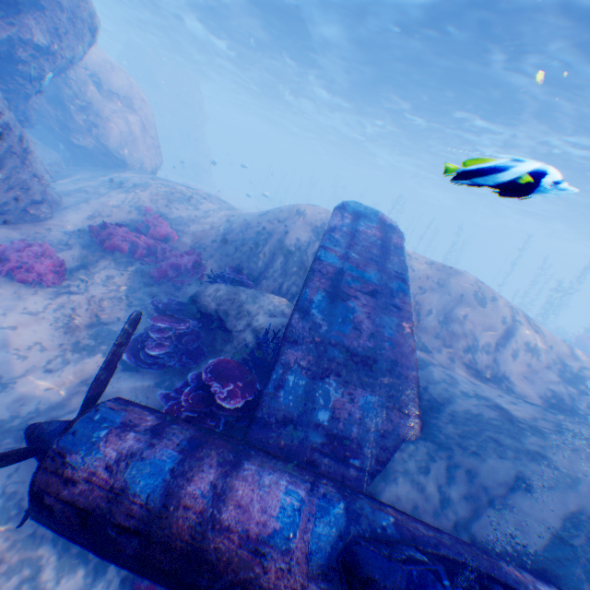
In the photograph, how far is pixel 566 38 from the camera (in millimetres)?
11531

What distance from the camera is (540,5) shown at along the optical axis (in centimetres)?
1065

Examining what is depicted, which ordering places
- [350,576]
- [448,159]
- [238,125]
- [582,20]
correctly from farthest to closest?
[238,125] → [448,159] → [582,20] → [350,576]

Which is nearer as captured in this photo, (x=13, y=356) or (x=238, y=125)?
(x=13, y=356)

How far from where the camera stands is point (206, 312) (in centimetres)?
662

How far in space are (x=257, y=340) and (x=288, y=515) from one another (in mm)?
3460

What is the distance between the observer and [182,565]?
2592 mm

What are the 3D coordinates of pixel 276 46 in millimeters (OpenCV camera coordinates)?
(-1405, -18475, 21938)

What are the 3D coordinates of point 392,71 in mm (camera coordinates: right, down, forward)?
(6243, -14351, 18938)

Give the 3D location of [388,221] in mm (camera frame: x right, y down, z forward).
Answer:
(2281, -1787, 7191)

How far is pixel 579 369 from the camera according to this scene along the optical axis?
7250mm

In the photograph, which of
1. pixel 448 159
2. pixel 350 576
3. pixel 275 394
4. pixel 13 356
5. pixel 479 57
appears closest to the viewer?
pixel 350 576

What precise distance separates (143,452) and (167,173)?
40927 millimetres

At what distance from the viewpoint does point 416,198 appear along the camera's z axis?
70.4 meters

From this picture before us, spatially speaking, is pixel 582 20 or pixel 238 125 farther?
pixel 238 125

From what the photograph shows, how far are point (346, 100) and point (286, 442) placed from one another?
30636 millimetres

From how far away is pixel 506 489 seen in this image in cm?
379

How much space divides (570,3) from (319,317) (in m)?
14.6

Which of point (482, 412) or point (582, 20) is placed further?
point (582, 20)

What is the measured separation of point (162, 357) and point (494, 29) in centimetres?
1797

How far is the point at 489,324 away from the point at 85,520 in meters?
8.72

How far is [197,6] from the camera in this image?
68.0 feet

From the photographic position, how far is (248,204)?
132 ft
